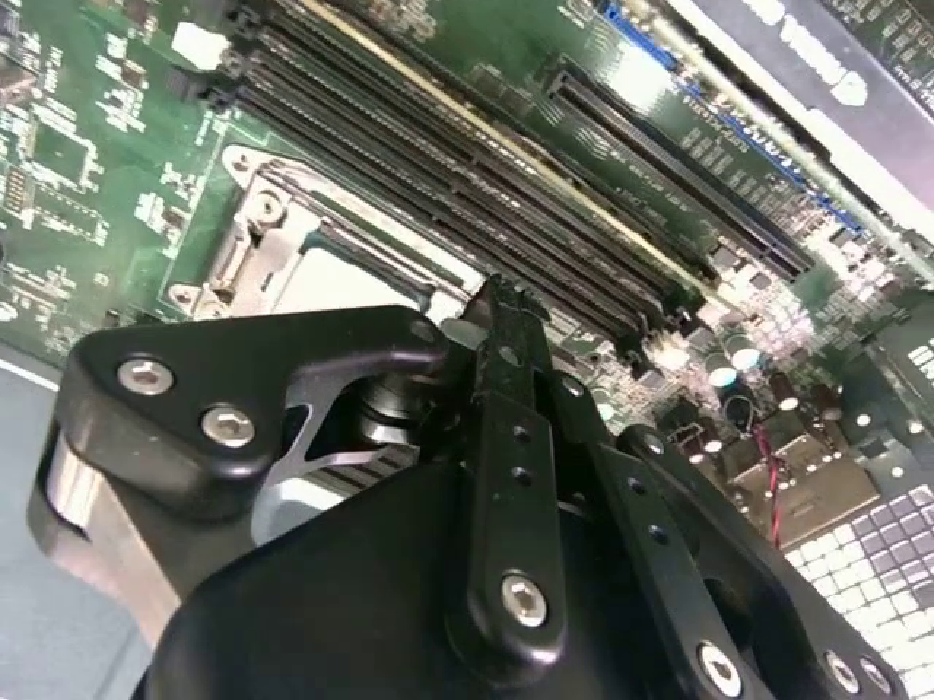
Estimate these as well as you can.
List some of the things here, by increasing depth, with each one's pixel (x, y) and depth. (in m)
green motherboard: [117, 190], 0.171 m
red black cable: [772, 463], 0.184 m

